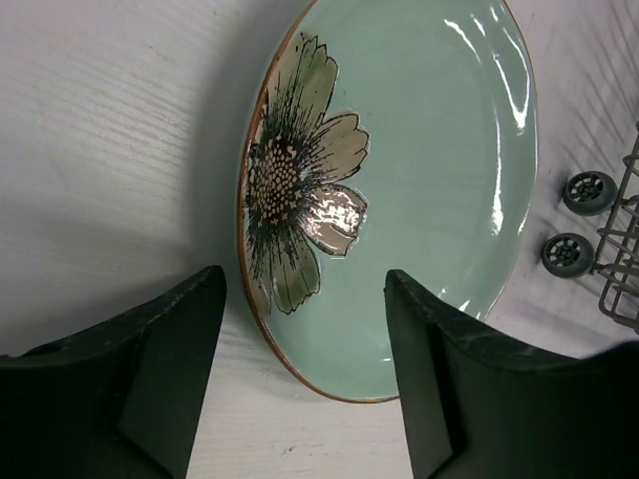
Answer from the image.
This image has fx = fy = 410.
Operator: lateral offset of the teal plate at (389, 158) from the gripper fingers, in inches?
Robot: 1.5 in right
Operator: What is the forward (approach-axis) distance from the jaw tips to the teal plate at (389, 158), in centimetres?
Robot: 6.9 cm
